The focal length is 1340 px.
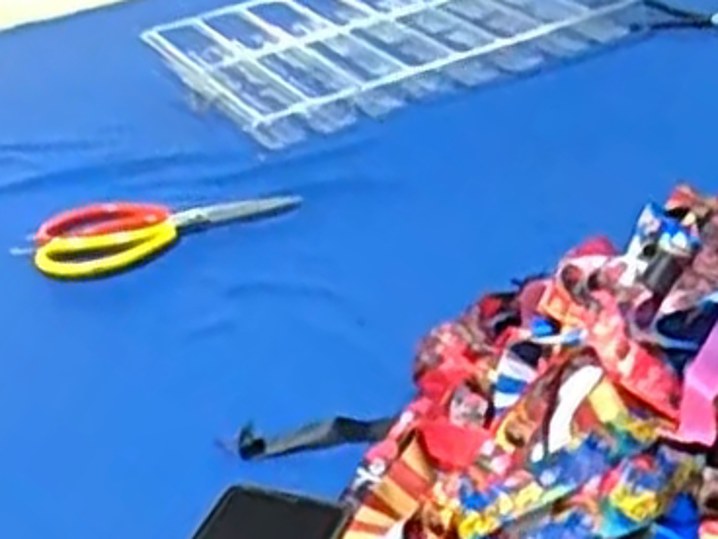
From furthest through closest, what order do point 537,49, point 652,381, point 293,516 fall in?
1. point 537,49
2. point 293,516
3. point 652,381

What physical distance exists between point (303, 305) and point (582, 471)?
0.42 m

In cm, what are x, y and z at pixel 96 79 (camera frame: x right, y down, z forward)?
(-27.8, -20.1, 145.2)

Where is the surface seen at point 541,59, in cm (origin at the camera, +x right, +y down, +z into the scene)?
(18.2, -20.9, 133.8)

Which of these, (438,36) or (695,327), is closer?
(695,327)

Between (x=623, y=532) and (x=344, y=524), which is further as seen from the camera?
(x=344, y=524)

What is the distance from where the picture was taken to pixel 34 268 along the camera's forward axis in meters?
1.10

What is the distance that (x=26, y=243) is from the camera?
3.745 ft

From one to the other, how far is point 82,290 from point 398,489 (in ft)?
1.39

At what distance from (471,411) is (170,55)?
804 millimetres

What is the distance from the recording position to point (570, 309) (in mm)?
752

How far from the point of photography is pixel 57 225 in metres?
1.12

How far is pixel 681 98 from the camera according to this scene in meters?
1.27

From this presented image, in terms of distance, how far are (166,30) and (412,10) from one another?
0.897 feet

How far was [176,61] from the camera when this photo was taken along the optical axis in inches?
56.96

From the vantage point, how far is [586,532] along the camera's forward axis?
23.49 inches

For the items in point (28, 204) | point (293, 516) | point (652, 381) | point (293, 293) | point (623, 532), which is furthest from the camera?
point (28, 204)

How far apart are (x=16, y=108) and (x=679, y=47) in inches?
26.92

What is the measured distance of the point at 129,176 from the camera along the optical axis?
123.9cm

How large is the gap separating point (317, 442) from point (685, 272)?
0.26 meters

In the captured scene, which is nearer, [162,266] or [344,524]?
[344,524]

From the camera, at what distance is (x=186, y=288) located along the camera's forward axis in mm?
1037

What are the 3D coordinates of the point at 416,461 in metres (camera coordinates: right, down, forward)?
(0.032, 0.106, 0.740)
